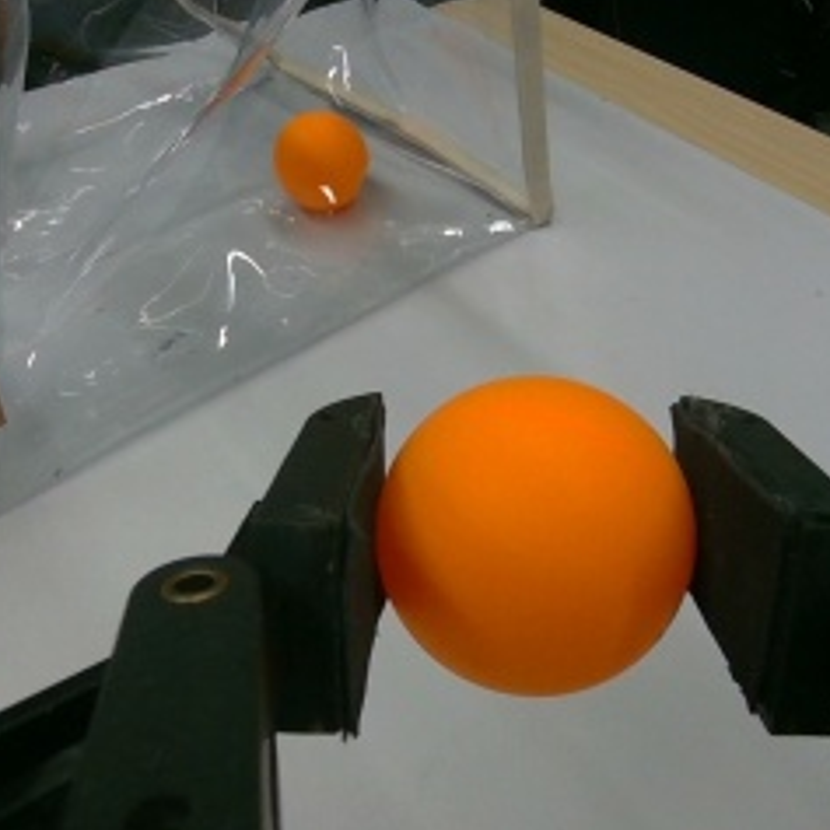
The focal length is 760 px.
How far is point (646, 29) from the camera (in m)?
1.487
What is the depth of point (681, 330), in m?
0.283
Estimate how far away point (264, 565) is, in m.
0.072
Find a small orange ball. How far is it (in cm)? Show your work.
Location: (323, 159)
Edges: (287, 126), (356, 195)
Apparent size = sqrt((356 - 287)**2 + (195 - 126)**2) = 98 px
True size ~ 3.9 cm
Depth = focal length * true size / apparent size = 760 * 3.9 / 98 = 30.2 cm
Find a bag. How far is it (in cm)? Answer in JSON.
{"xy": [64, 264], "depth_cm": 31.1}
